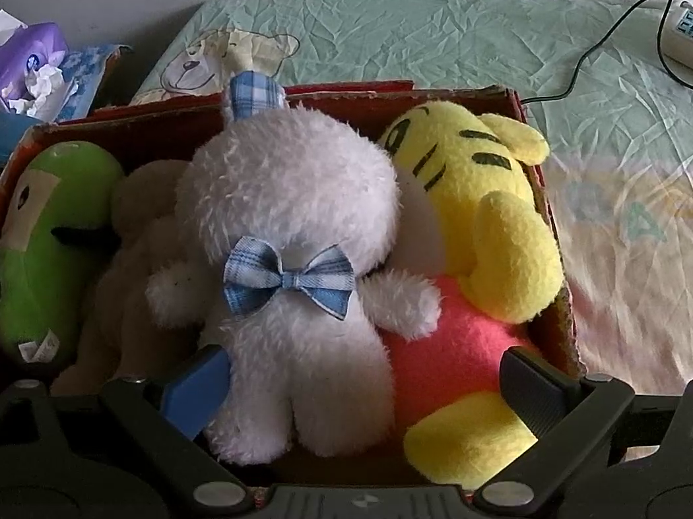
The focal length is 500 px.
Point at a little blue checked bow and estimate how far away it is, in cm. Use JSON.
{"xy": [255, 274], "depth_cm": 14.4}
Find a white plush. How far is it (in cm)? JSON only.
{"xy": [295, 179], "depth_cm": 14.5}
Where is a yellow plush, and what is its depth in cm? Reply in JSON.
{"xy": [467, 158], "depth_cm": 17.2}
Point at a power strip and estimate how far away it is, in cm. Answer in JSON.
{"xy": [684, 33], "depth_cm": 41.4}
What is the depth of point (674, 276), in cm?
29.3
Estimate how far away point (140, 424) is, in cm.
7.0
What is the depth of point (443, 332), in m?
0.160
